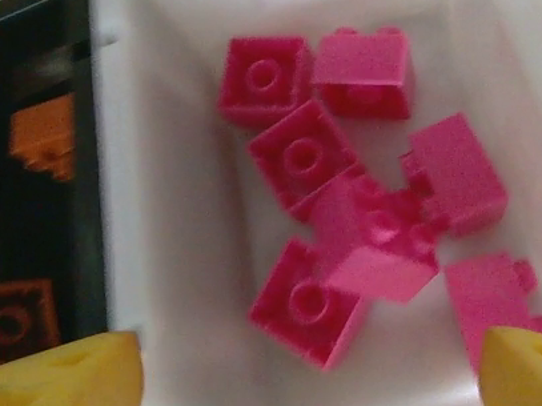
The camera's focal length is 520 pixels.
> If you cut the photo in half but wanted to keep the pink brick seen at (364, 79), which half would you keep, left or right?
right
> Would tapping the pink brick seen at (364, 79) from the right move it closer to the middle of the image?
yes
